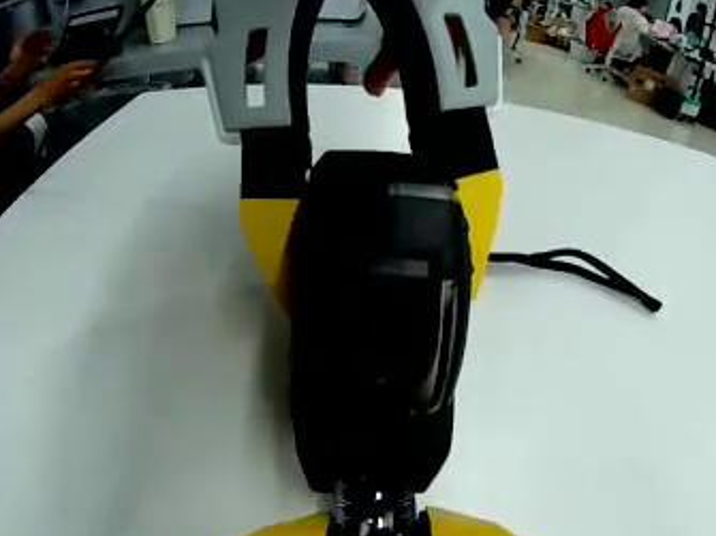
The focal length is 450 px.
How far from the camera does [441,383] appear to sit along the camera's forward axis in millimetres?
105

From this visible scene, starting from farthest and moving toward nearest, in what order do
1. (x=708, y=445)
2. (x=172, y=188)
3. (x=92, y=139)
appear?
(x=92, y=139), (x=172, y=188), (x=708, y=445)

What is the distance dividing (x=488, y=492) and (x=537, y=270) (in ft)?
0.431

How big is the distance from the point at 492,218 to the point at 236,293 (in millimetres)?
119

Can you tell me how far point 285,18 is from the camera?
123mm

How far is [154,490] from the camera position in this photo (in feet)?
0.419

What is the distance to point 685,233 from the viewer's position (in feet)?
0.915

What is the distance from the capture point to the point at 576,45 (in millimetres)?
4214

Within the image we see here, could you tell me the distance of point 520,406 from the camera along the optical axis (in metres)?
0.162

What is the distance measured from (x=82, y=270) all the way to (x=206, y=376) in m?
0.107

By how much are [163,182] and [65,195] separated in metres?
0.077

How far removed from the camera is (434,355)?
0.339ft

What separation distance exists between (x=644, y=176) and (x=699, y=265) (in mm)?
135

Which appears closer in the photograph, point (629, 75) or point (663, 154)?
point (663, 154)

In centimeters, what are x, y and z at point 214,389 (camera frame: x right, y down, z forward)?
(-5.5, 4.5, 16.2)

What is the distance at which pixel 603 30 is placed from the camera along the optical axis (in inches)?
150.48

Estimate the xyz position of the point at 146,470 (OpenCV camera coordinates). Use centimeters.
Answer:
(-7.4, 6.8, 13.3)

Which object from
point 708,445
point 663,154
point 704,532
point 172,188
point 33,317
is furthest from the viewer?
point 663,154

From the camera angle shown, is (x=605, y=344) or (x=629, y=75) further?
(x=629, y=75)

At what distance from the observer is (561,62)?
426.1 cm

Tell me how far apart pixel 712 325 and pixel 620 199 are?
13.4 centimetres

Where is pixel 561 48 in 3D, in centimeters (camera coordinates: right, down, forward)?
(235.6, -267.0, 455.0)

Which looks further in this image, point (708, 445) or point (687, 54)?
point (687, 54)
